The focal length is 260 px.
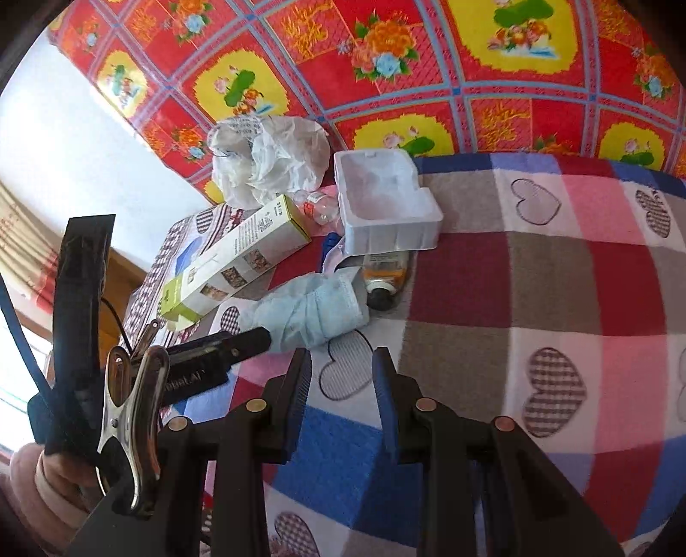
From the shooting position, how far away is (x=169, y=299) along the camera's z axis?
286 millimetres

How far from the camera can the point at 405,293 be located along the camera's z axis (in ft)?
0.65

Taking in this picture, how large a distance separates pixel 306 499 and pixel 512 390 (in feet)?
0.54

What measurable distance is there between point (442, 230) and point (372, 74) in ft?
0.54

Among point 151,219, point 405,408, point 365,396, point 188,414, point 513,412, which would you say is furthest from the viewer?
point 151,219

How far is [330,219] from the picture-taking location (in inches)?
10.29

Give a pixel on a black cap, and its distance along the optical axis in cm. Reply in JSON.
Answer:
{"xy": [381, 299], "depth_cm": 19.0}

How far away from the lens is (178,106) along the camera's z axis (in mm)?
235

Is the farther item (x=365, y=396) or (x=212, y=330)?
(x=212, y=330)

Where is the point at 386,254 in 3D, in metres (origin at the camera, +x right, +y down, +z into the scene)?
(0.034, -0.026, 0.208)

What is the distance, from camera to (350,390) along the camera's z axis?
0.591 feet

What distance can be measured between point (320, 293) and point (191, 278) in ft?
0.60

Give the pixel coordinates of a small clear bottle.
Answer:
(320, 206)

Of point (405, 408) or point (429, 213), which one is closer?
point (405, 408)

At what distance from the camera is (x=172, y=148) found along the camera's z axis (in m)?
0.31

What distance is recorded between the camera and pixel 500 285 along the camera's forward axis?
165 mm

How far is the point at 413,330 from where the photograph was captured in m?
0.18

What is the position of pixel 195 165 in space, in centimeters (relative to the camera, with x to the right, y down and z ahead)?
(-23.9, -19.6, 34.4)

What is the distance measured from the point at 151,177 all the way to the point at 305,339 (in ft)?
1.64

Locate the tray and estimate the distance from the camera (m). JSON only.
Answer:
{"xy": [386, 206], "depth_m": 0.231}
